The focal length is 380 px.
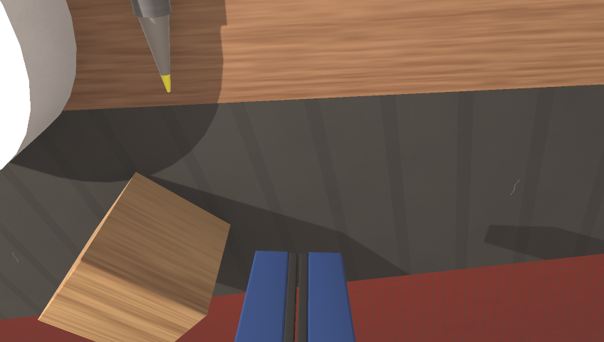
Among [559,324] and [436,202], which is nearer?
[436,202]

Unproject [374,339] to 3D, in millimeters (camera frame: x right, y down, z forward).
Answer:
(258, 601, 1365)

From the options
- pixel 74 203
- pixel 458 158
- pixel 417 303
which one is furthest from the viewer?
pixel 417 303

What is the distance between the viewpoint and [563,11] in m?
0.10

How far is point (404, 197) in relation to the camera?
149 millimetres

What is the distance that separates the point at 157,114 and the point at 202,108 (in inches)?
0.63

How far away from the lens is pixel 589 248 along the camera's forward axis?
16.2 cm

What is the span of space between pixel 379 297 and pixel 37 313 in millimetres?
1126

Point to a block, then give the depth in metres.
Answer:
(142, 270), 0.122 metres

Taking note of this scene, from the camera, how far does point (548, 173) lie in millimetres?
139

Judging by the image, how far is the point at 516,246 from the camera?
0.16 meters

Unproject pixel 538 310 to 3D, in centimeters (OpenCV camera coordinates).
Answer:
(75.4, 44.5, 122.3)

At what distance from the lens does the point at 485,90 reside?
0.12 meters

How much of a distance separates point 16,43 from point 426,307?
4.345ft

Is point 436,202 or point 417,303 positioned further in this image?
point 417,303

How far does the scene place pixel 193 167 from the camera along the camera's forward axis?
0.471 ft

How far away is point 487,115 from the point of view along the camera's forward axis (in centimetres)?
12.6

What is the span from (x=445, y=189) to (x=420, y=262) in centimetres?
4.3
